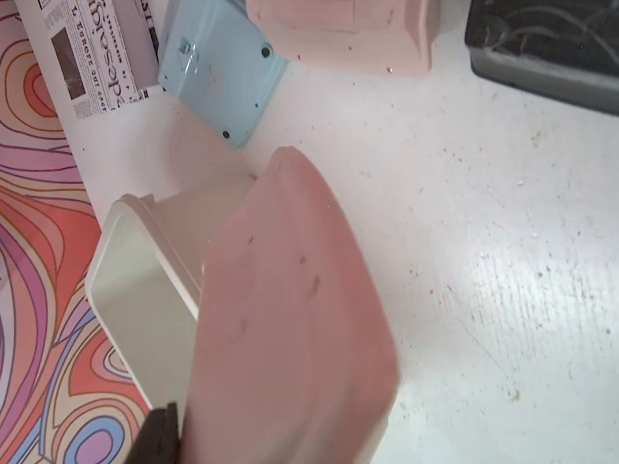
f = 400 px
1. Between the spot at pixel (138, 442) and the spot at pixel (483, 117), which is further from where the shot was taken? Reply in plain English.
The spot at pixel (483, 117) lies farther out.
2. what is distance between the spot at pixel (136, 261) and the spot at pixel (138, 442)
(in cm) Reply in plain English.
About 36.4 centimeters, straight-line.
3. How far is the spot at pixel (489, 453) to the spot at pixel (585, 26), in cm? Reply in plain English.
Close to 31.8 centimeters.
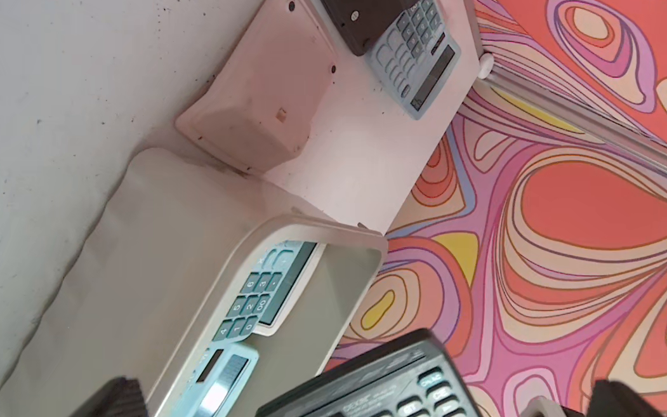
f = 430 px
4. Between the spot at pixel (528, 251) and the spot at pixel (353, 1), which is further from where the shot was taken? Reply in plain English.
The spot at pixel (528, 251) lies farther out.
5. what is distance between the spot at pixel (311, 167) and the spot at pixel (528, 251)
(in cm) Reply in plain English.
About 48.8 centimeters, straight-line.
6. How far is the spot at pixel (297, 6) to the spot at pixel (654, 317), in cm? Reply in plain English.
Close to 73.7 centimeters.
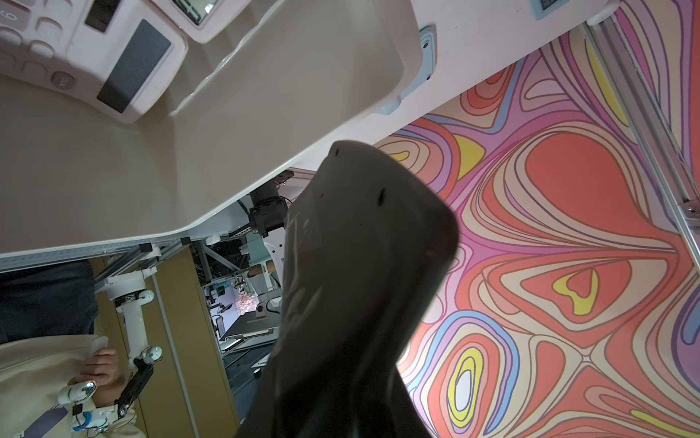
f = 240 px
7. Between the spot at pixel (375, 368) and the spot at pixel (631, 304), which is further from where the shot was taken? Reply in plain English.
The spot at pixel (631, 304) lies farther out.
8. what is distance between the spot at pixel (212, 98) and the spot at pixel (509, 198)
(in cm) Reply in plain English.
About 68.0 centimeters, straight-line.
9. How far is the spot at pixel (122, 380) to the spot at pixel (631, 304), in cm? Reply in plain English.
Close to 142.2 centimeters.
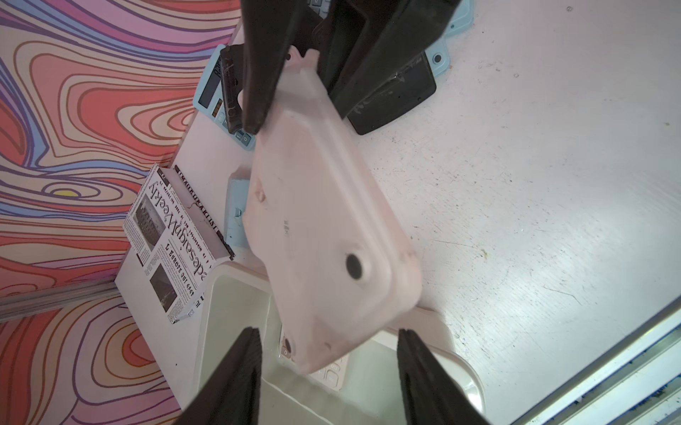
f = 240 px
10. Between the spot at pixel (122, 144) and the spot at pixel (398, 391), which is further from where the shot was taken? Reply in plain English.
The spot at pixel (122, 144) lies farther out.
11. what is distance between the spot at pixel (481, 102) and the spot at pixel (398, 391)
(in cm) Reply in plain English.
About 37.8 centimeters, straight-line.
12. How far is the spot at pixel (394, 226) to the spot at pixel (392, 120), in cm? Reply in plain English.
Close to 30.0 centimeters.
